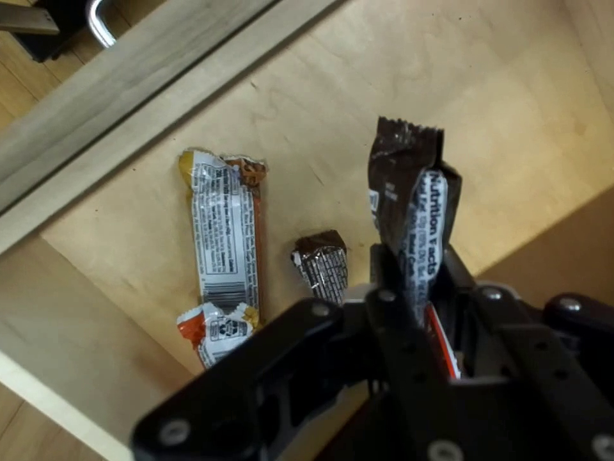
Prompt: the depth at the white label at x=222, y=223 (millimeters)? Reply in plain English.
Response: Roughly 279 mm.

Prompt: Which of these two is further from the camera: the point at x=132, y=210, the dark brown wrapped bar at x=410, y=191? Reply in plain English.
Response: The point at x=132, y=210, I'd say.

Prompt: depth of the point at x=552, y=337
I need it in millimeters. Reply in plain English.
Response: 97 mm from the camera.

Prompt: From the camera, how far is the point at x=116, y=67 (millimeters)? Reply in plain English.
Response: It's roughly 164 mm from the lens.

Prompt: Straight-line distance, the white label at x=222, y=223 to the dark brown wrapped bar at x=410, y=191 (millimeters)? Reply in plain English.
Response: About 166 mm.

